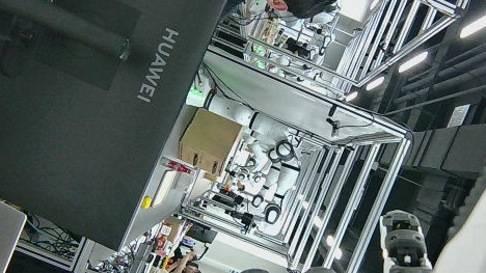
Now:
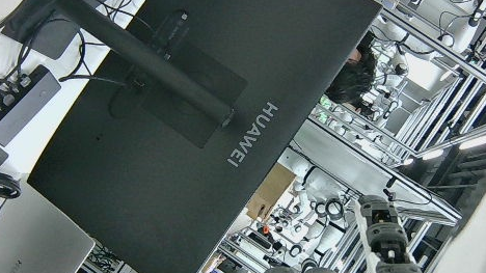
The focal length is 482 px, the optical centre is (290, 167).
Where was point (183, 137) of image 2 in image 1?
[86, 82]
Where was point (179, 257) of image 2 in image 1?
[110, 206]
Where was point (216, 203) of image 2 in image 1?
[136, 144]
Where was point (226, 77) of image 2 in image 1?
[117, 10]
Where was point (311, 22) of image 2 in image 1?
out of view
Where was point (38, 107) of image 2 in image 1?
out of view
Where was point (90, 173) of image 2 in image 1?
out of view
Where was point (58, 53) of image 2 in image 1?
out of view
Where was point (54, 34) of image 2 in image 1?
out of view
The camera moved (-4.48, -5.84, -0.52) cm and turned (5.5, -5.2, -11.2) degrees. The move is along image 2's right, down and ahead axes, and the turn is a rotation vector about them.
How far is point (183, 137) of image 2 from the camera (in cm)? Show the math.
In image 1: (86, 82)
Lens distortion: small
Corrected for the turn = (86, 82) rotated by (-5.5, 5.2, 11.2) degrees = (153, 99)
Parallax in y = 99 - 137 = -38 px
Pixels from centre = 99 - 167 = -68 px
Depth = (focal length · move down - pixels from centre · move ahead) / parallax = (482 · (-5.84) - (-68) · (-0.52)) / (-38) = (-2814.88 - 35.36) / (-38) = -2850.24 / (-38) = 75.0 cm
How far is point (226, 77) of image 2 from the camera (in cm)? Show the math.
In image 1: (117, 10)
Lens distortion: small
Corrected for the turn = (117, 10) rotated by (-5.5, 5.2, 11.2) degrees = (196, 38)
Parallax in y = 38 - 77 = -39 px
Pixels from centre = 38 - 167 = -129 px
Depth = (focal length · move down - pixels from centre · move ahead) / parallax = (482 · (-5.84) - (-129) · (-0.52)) / (-39) = (-2814.88 - 67.08) / (-39) = -2881.96 / (-39) = 73.9 cm
